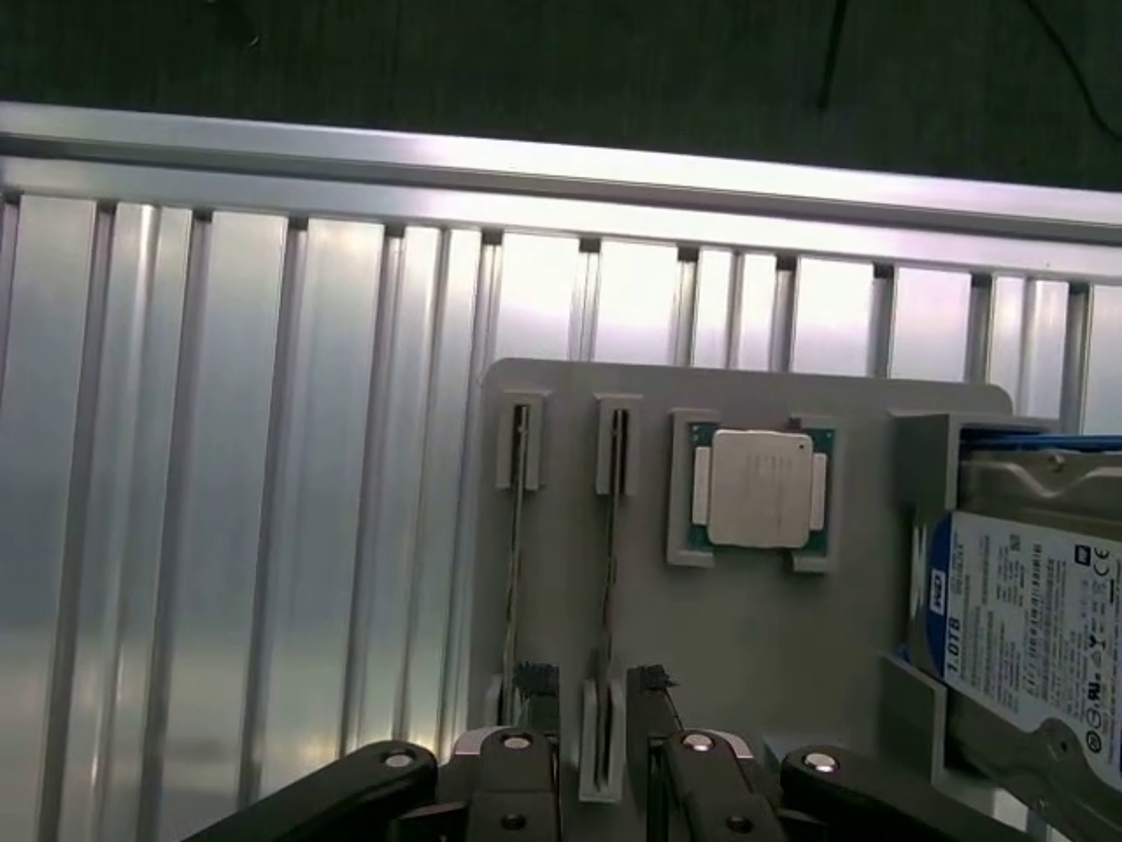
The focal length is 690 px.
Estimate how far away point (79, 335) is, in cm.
28.1
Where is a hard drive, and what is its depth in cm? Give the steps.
Location: (1019, 618)
Opposite edges: (1015, 437), (1015, 795)
Size in pixels = 795 - 437 = 358 px
Actual size ≈ 10.6 cm
Distance from the camera = focal length · actual size / size in pixels = 690 · 10.6 / 358 = 20.4 cm
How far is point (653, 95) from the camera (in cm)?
113.9
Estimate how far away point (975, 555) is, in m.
0.222
